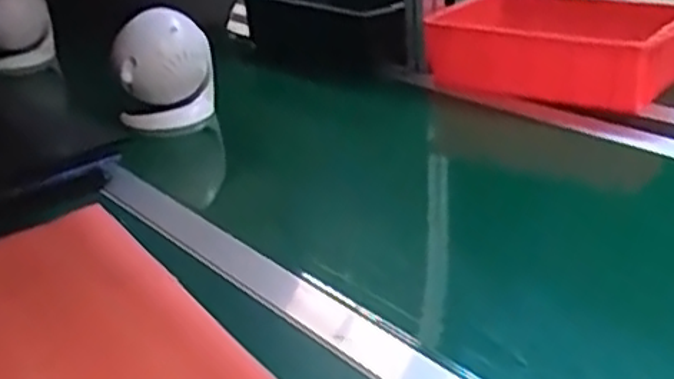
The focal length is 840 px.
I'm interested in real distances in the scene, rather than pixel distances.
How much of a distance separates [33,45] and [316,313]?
90.9 cm

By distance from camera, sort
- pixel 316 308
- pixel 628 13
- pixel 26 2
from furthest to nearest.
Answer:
pixel 316 308
pixel 26 2
pixel 628 13

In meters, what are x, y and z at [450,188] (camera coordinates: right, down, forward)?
(0.161, -0.002, 1.195)

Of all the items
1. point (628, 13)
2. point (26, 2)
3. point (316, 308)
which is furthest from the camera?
point (316, 308)

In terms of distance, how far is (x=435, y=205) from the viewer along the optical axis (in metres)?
1.215

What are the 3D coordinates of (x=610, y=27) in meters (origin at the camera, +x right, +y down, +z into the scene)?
(0.359, -0.212, 1.107)

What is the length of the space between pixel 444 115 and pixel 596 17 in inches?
9.25

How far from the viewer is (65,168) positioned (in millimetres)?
837

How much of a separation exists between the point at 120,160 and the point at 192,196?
19.1 centimetres

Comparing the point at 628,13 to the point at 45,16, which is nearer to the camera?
the point at 628,13

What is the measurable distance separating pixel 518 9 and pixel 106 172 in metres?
0.614

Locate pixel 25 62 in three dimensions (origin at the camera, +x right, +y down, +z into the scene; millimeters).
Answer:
(-480, -196, 1294)

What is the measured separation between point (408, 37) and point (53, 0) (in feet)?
1.828

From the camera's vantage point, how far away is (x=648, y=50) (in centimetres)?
92.8

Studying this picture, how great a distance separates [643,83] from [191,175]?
543 millimetres

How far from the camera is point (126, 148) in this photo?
0.887 m

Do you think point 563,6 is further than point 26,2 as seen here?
No

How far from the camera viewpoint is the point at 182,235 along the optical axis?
3.548ft

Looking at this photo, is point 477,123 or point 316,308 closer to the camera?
point 477,123

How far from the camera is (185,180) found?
1034 millimetres

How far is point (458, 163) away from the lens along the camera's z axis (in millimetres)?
1179

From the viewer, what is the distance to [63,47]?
1334 millimetres

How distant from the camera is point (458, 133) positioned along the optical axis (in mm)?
1165
